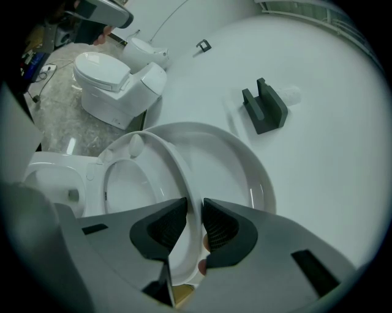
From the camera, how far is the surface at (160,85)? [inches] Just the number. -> 20.0
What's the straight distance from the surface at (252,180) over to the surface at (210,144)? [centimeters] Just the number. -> 8.8
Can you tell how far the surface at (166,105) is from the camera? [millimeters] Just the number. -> 733
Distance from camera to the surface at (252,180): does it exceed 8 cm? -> Yes
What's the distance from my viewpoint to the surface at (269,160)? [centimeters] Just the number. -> 24.6
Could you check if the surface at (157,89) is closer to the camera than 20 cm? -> No
